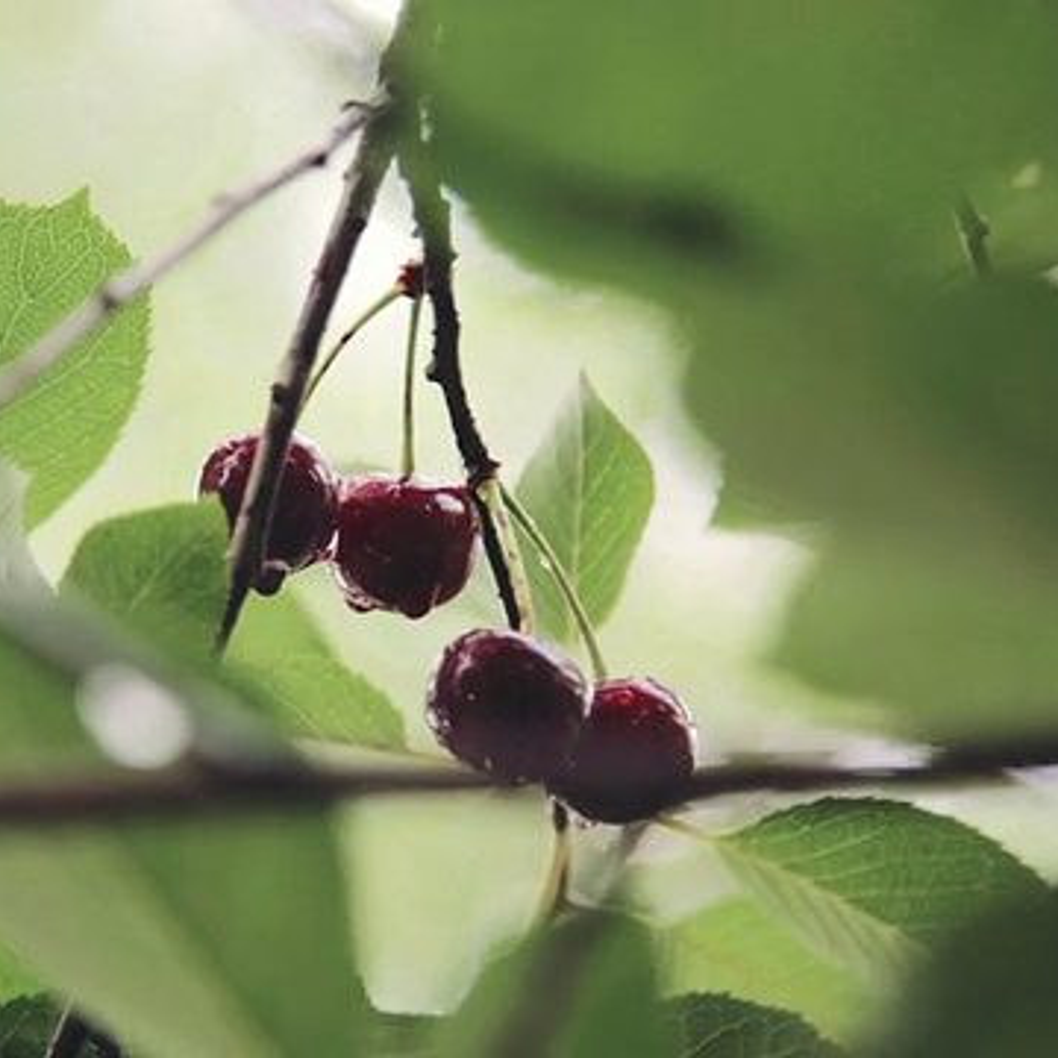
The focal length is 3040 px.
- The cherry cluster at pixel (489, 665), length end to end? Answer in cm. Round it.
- 8 cm
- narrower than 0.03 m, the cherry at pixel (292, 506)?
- yes
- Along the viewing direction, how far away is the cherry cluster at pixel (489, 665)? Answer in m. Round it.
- 0.42 m
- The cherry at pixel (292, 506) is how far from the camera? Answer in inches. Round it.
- 18 in
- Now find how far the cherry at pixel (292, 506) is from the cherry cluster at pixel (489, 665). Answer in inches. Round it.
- 2 in
